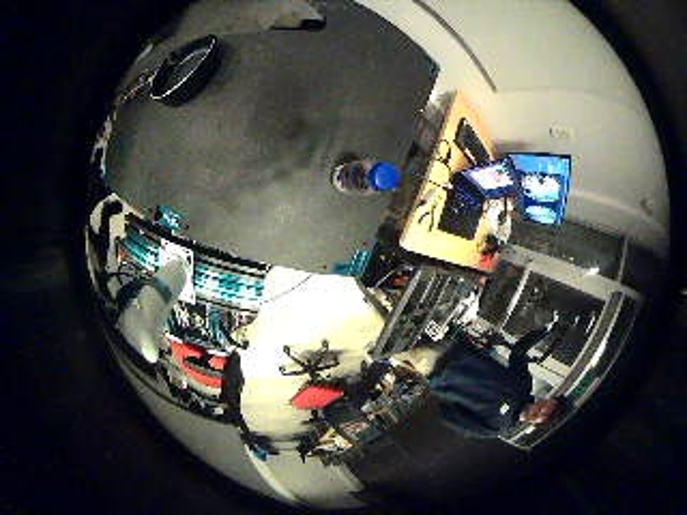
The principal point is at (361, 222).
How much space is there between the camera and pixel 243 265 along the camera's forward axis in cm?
41.3

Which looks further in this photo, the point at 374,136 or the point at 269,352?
the point at 269,352

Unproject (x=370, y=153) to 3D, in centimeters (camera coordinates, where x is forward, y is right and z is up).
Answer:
(41.4, -1.1, 18.2)

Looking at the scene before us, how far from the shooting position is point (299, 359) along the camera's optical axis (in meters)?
1.460

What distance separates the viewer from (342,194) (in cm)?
40.3

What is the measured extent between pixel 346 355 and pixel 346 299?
101.7cm

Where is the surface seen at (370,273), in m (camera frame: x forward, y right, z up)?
(1.318, -0.034, -0.427)

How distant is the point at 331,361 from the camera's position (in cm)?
171.5

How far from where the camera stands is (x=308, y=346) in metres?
1.498

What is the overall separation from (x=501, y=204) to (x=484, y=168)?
695 mm

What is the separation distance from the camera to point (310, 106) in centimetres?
31.8

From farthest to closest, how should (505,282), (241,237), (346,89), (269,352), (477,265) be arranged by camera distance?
(505,282)
(269,352)
(477,265)
(346,89)
(241,237)

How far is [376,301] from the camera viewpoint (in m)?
1.001

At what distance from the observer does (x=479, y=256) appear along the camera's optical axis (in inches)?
36.46

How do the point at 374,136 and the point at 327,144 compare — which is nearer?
the point at 327,144

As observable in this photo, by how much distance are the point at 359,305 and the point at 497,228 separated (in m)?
1.587

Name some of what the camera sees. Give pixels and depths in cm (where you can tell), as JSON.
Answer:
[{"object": "blue cap", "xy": [387, 177], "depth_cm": 22.9}, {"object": "orange desk", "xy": [424, 237], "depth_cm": 59.3}, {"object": "lit monitor", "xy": [527, 189]}, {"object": "dark grey table", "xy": [258, 129], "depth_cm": 27.8}]

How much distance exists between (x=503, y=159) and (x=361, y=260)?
58.5 centimetres
